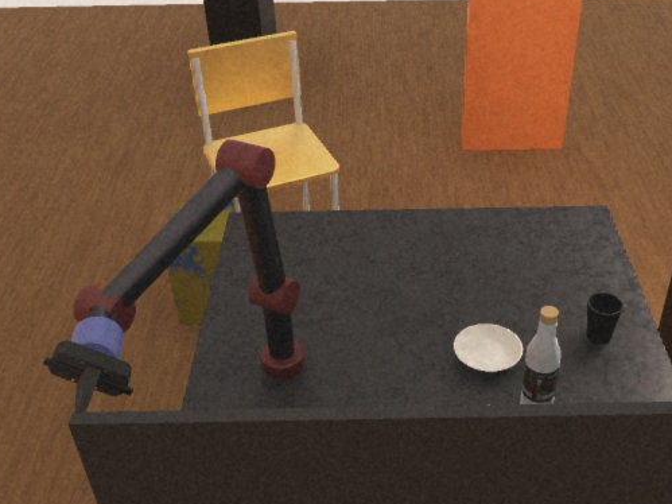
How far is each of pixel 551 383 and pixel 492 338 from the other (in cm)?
22.9

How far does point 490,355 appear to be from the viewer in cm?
161.5

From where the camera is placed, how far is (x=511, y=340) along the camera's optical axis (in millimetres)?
1627

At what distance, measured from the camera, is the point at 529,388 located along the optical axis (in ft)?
4.761

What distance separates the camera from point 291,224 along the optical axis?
2.018m

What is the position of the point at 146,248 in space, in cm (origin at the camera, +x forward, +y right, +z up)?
(131.7, -29.8, 0.5)

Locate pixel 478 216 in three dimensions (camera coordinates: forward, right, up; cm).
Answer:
(200.8, 35.0, 8.7)

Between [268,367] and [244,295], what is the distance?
0.865 feet

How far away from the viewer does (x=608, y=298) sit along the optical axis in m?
1.621

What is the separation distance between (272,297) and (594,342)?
657mm

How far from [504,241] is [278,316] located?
65.4 cm

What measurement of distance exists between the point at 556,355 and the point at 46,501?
1.789m

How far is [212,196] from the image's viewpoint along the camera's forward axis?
1303 mm

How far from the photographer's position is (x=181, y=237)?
1.309m

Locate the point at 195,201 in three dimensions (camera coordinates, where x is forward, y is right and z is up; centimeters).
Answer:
(130.7, -21.9, 7.9)

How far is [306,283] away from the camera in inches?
72.08

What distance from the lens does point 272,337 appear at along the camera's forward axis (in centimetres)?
155.8
